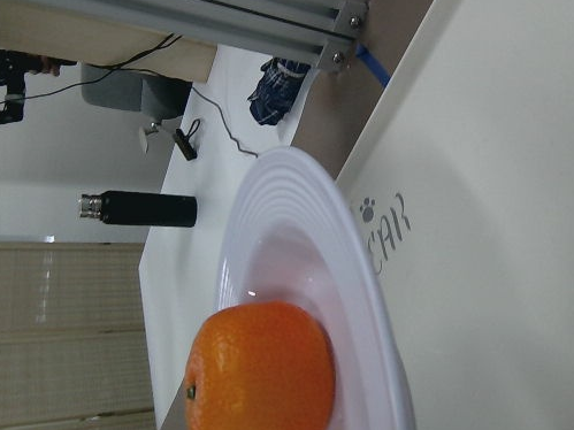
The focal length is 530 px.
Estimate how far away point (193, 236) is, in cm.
113.2
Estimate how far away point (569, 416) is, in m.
0.255
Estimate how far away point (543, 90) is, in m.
0.279
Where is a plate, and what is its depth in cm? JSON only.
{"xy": [291, 248], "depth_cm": 21.4}
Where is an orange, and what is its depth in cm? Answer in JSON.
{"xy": [258, 383], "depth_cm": 19.2}
